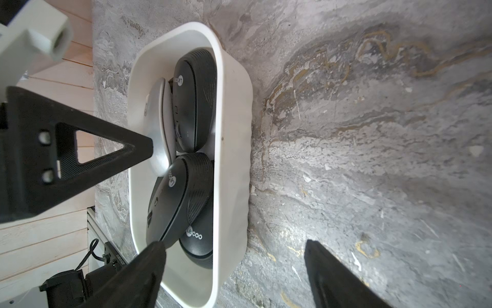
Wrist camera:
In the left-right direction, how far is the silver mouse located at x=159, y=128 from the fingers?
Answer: left: 8 centimetres
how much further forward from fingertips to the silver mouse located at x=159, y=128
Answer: approximately 10 centimetres
